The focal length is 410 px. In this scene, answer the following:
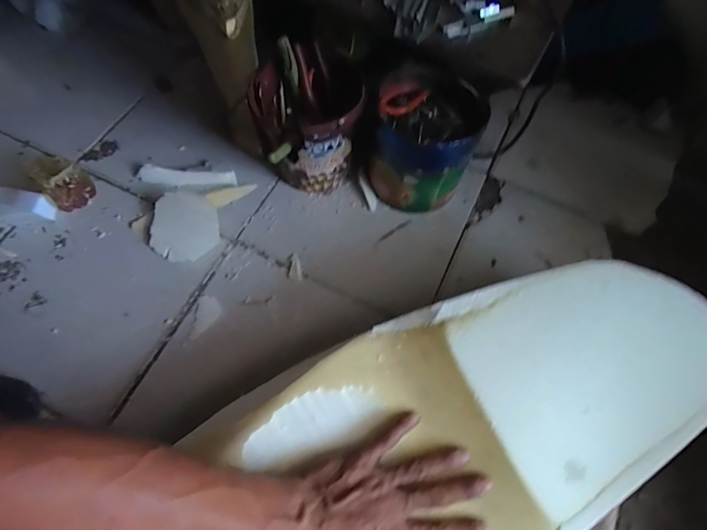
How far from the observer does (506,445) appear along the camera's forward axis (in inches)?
15.43

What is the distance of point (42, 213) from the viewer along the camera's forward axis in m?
0.57

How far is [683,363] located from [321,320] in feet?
1.34

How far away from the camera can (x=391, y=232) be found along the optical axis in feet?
2.06

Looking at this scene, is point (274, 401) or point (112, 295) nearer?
point (274, 401)

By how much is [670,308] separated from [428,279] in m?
0.28

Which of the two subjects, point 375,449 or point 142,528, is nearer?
point 142,528

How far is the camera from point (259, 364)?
54.2 cm

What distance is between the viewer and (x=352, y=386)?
16.73 inches

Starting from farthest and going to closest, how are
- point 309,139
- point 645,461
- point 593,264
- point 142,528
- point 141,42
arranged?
point 141,42
point 309,139
point 593,264
point 645,461
point 142,528

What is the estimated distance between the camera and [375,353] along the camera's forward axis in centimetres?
44.4

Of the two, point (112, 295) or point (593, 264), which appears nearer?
point (593, 264)

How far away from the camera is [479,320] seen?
44.5 cm

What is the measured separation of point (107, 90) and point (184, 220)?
0.32 m

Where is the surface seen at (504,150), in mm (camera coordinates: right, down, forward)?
(251, -191, 680)

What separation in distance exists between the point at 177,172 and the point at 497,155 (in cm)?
51.5

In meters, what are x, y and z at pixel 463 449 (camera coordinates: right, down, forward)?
(0.105, 0.175, 0.390)

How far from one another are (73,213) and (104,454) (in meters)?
0.47

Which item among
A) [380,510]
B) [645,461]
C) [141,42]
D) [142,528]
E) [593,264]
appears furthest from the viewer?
[141,42]

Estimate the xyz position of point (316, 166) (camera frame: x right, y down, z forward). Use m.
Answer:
(-0.053, -0.141, 0.588)

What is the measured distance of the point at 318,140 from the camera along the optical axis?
0.54 metres

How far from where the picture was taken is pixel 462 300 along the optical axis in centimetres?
45.4

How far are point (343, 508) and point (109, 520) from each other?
0.599ft
